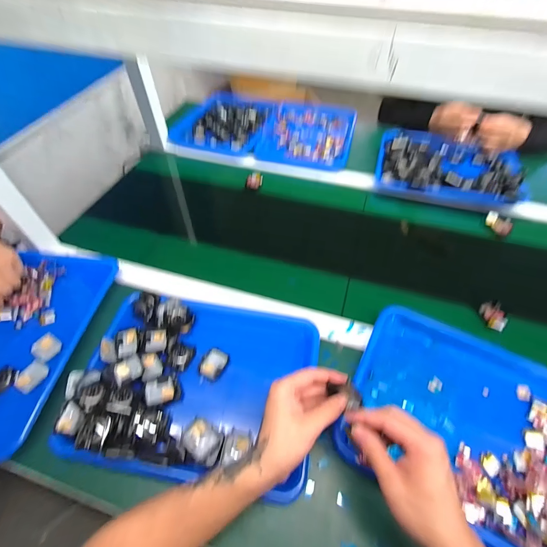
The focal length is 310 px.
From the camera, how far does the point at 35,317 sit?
0.516 m

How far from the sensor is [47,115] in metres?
1.112

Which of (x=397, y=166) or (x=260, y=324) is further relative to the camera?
(x=397, y=166)

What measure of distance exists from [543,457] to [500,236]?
43.8 centimetres

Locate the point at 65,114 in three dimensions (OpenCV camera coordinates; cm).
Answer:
(-80.2, -61.0, 118.3)

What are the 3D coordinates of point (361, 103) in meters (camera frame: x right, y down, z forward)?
(0.355, -0.685, 1.237)

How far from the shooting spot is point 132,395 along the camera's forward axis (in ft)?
1.366

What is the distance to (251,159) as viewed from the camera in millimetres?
812

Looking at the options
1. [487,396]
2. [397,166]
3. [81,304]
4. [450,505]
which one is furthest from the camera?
[397,166]

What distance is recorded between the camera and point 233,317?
1.685 feet

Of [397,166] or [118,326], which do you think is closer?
[118,326]

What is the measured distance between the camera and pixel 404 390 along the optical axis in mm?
450

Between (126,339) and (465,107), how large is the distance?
909mm

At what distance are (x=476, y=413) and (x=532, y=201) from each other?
1.284 metres

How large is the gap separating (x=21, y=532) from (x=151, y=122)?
1.221m

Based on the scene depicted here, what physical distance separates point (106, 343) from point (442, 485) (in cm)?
45.5

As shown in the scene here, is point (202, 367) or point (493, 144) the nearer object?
point (202, 367)

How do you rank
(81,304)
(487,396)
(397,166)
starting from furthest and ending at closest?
(397,166)
(81,304)
(487,396)

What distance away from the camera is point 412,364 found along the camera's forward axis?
0.472m

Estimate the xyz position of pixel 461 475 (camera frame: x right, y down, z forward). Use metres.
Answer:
(0.232, 0.249, 0.379)

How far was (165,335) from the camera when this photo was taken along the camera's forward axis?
0.497m

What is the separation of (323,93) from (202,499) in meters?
1.448

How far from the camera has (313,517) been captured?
1.213ft
